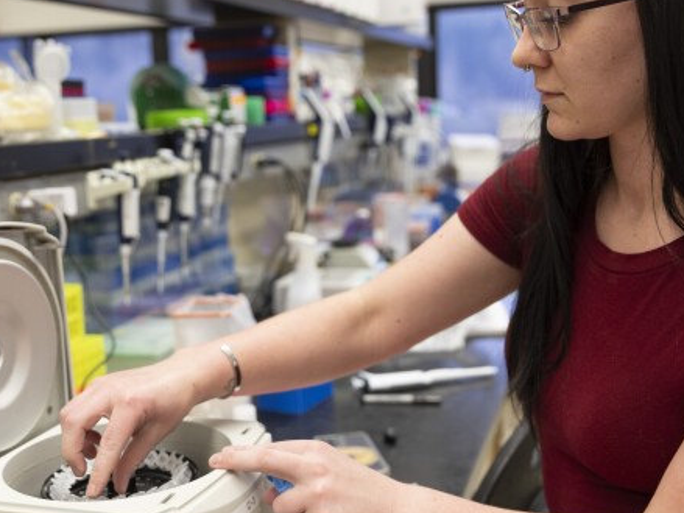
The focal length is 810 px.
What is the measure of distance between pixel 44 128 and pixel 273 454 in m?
0.96

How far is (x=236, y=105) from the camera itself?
224 centimetres

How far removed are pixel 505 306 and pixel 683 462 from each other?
179cm

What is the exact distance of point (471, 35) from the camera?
4919mm

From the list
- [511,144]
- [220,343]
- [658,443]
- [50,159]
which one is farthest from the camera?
[511,144]

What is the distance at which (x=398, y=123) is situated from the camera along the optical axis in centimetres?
389

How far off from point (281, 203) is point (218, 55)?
625 millimetres

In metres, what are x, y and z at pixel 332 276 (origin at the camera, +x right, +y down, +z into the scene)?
(-0.03, 0.06, 2.37)

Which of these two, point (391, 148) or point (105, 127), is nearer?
point (105, 127)

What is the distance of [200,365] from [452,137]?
3.95 meters

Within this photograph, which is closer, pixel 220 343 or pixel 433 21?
pixel 220 343

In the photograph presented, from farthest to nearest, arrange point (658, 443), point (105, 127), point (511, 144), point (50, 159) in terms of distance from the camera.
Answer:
point (511, 144) → point (105, 127) → point (50, 159) → point (658, 443)

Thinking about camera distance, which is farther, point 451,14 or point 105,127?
point 451,14

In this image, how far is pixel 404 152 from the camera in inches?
161

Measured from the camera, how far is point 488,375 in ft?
6.23

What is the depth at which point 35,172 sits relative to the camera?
1425 mm

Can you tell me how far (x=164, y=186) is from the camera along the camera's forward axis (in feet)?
6.16

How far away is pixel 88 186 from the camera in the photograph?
1558 millimetres

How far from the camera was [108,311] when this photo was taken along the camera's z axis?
1.92 metres

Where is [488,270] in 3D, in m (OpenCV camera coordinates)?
(0.21, 0.02, 1.16)

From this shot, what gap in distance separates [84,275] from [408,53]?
289cm

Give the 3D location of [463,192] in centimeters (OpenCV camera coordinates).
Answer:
(62, -33, 413)

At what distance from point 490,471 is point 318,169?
1.75 metres
